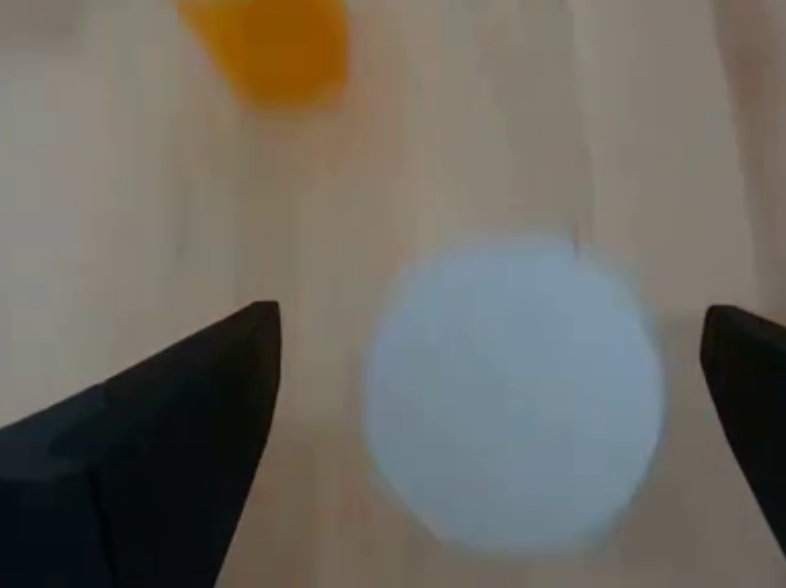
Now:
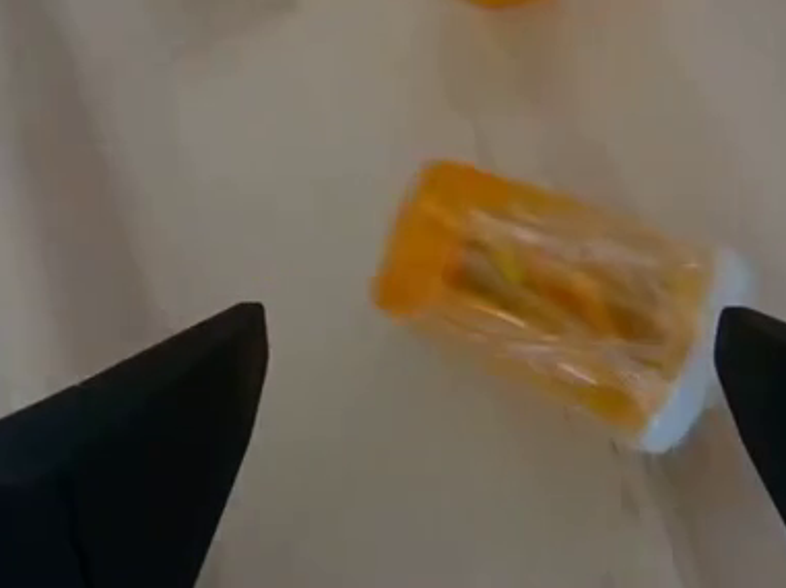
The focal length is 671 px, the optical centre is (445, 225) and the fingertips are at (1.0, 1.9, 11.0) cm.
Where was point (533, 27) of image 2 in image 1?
[295, 130]
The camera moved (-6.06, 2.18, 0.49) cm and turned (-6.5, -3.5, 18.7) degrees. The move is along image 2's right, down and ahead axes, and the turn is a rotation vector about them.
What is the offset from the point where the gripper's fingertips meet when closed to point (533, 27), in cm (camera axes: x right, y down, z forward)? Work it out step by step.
Same point in image 1: (295, 130)
Lens distortion: small
Corrected for the turn = (295, 130) rotated by (6.5, 3.5, -18.7) degrees = (300, 101)
Parallax in x = 300 - 533 = -233 px
Pixels from centre = 300 - 445 = -145 px
Depth = (focal length × move right - pixels from centre × move ahead) / parallax = (671 × (-6.06) - (-145) × 0.49) / (-233) = (-4066.26 - (-71.05)) / (-233) = -3995.21 / (-233) = 17.1 cm
Right of the camera = (x - centre x) × depth / focal length = (533 - 445) × 17.1 / 671 = 2.2 cm
Down from the camera = (y - centre y) × depth / focal length = (27 - 225) × 17.1 / 671 = -5.0 cm
Offset = (right, down, depth) - fingertips = (2.2, -5.0, 17.1) - (1.0, 1.9, 11.0) = (1.2, -6.9, 6.1) cm
If I closed now, would that point be between the fingertips? no
